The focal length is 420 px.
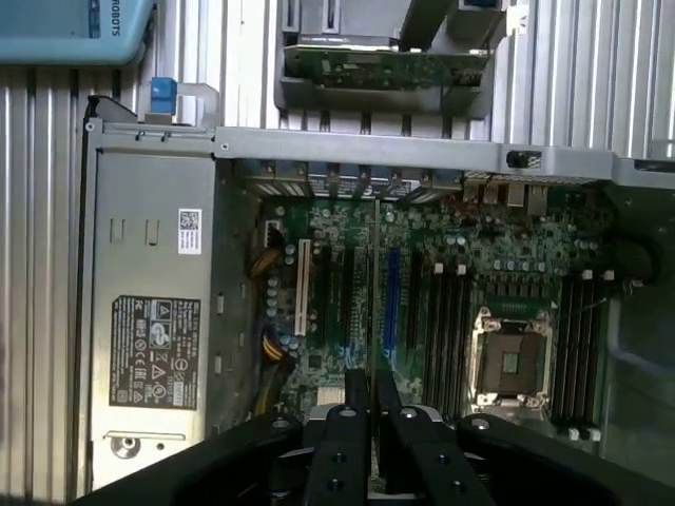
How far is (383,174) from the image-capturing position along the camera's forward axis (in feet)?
0.89

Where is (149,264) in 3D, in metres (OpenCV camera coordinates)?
(-0.106, 0.003, 0.233)

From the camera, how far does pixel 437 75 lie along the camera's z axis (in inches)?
13.57

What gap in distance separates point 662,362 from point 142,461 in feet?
1.27

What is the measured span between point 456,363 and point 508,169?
0.21 m

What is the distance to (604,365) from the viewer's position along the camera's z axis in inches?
15.27

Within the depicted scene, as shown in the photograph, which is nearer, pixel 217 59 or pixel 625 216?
pixel 625 216

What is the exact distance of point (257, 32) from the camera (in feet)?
1.29

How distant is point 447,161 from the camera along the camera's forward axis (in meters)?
0.23

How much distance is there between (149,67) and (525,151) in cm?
34.9

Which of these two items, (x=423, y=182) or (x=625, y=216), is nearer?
(x=423, y=182)

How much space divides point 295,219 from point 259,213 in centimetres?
3.3

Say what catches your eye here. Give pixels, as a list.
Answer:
- ram (377, 295)

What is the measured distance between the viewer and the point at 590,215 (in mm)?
384

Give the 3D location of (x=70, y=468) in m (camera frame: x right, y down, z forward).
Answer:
(-0.259, 0.205, 0.399)

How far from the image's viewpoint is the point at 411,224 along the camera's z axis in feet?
1.25

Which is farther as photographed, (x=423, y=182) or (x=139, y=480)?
(x=423, y=182)

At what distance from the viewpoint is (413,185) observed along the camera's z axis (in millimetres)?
286
